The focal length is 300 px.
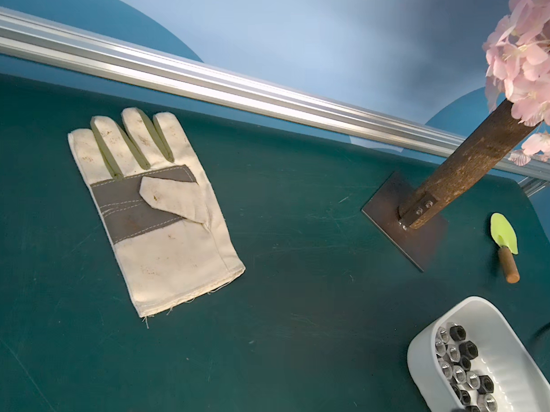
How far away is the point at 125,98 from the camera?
44.6cm

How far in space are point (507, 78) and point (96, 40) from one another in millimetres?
432

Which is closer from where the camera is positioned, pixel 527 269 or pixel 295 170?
pixel 295 170

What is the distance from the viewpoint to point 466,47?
1.424ft

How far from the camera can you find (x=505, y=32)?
0.269m

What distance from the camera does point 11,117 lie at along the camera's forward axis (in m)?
0.388

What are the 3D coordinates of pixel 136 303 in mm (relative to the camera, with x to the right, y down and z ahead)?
(-143, 96, 318)

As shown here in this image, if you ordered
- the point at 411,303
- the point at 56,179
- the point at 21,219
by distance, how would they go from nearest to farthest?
the point at 21,219
the point at 56,179
the point at 411,303

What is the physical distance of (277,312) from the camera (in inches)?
14.03

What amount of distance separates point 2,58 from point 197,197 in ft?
0.881

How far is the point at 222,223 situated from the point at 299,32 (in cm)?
25.2

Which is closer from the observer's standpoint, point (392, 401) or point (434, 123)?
point (392, 401)

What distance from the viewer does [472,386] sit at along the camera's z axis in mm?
376

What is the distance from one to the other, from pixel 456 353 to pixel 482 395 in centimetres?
6.2

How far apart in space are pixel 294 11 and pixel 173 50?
6.39 inches

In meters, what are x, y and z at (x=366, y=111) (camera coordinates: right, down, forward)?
(0.145, -0.135, 0.476)

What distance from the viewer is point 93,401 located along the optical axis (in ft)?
0.879

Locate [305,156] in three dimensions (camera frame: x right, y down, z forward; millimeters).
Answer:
(53, -73, 503)

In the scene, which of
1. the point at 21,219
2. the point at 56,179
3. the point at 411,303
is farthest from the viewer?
the point at 411,303

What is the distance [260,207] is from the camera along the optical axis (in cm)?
42.5

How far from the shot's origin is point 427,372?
0.328m

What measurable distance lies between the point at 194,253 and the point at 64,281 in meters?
0.125

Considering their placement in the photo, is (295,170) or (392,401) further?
(295,170)
